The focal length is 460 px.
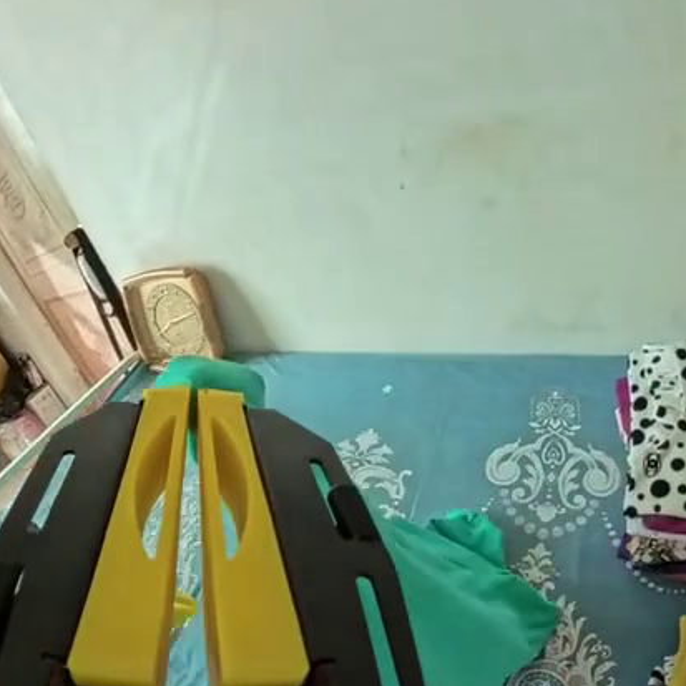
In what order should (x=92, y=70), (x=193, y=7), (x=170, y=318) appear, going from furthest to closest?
(x=170, y=318)
(x=92, y=70)
(x=193, y=7)

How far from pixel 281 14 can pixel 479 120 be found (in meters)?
0.57

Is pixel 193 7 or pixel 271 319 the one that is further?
pixel 271 319

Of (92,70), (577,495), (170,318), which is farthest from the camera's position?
(170,318)

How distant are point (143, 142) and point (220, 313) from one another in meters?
0.73

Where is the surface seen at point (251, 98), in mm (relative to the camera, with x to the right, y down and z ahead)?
(-225, -719, 1262)

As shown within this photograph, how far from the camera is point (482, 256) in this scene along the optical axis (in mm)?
1283

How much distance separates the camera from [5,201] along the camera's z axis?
2.19 m

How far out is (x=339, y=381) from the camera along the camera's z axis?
1.53m

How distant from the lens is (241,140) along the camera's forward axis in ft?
4.44

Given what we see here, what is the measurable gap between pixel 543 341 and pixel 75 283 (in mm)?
2375

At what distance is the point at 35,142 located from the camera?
5.517 ft

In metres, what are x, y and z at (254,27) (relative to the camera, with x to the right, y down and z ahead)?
(-0.178, -0.873, 1.124)

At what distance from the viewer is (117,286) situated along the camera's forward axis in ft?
6.72

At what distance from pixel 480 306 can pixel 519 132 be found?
493mm

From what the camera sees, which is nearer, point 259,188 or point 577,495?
point 577,495

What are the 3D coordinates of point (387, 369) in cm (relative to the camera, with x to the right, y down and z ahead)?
(14.4, 8.1, 150.1)

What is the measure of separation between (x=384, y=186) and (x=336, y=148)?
0.552 feet

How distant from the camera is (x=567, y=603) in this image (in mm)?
735

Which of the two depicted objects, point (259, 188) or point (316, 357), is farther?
point (316, 357)

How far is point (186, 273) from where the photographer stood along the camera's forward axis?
1676 mm

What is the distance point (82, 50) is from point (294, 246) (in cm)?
105.7

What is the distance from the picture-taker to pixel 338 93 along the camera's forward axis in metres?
1.17
